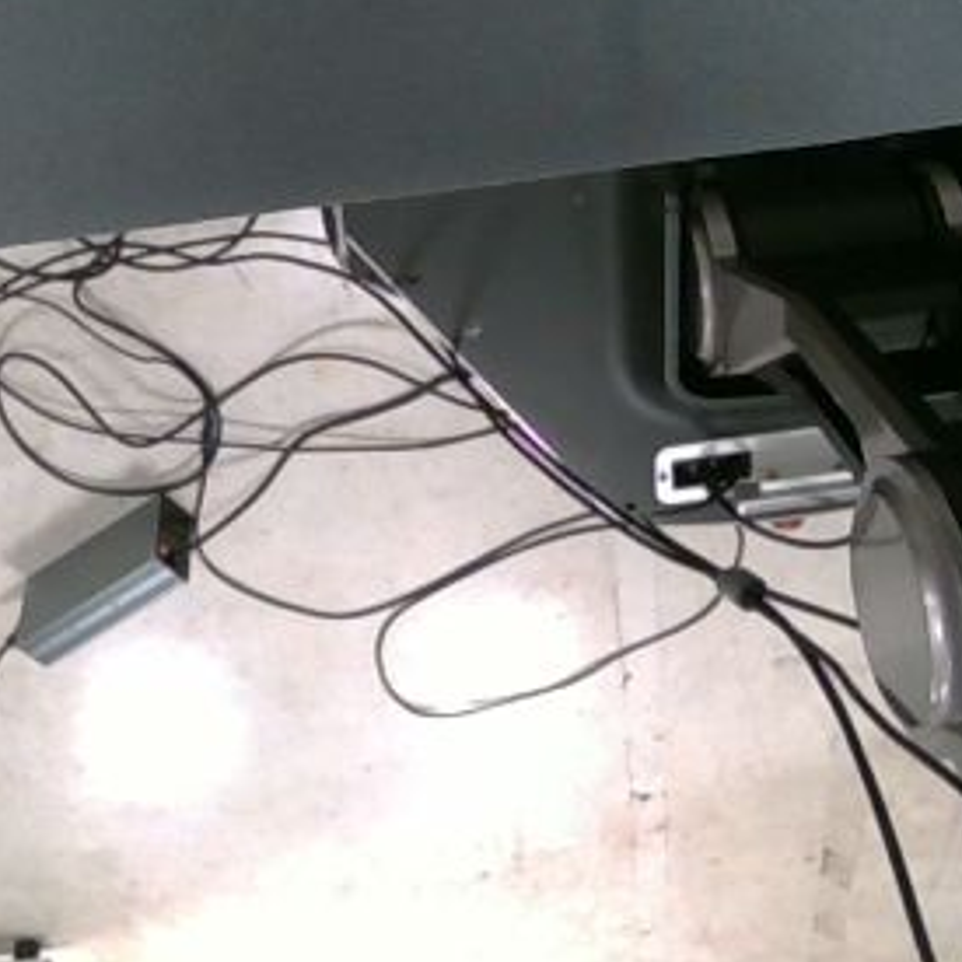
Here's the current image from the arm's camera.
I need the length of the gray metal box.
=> 22.0 centimeters
